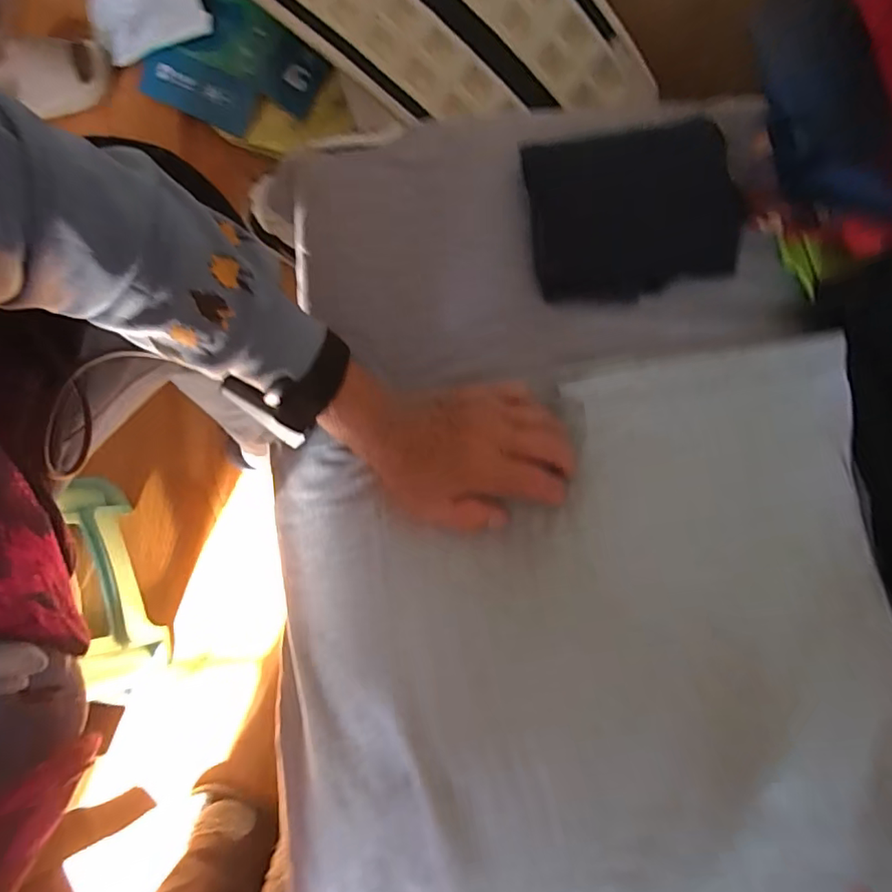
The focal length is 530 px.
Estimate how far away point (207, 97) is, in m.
0.840
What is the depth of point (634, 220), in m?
0.396
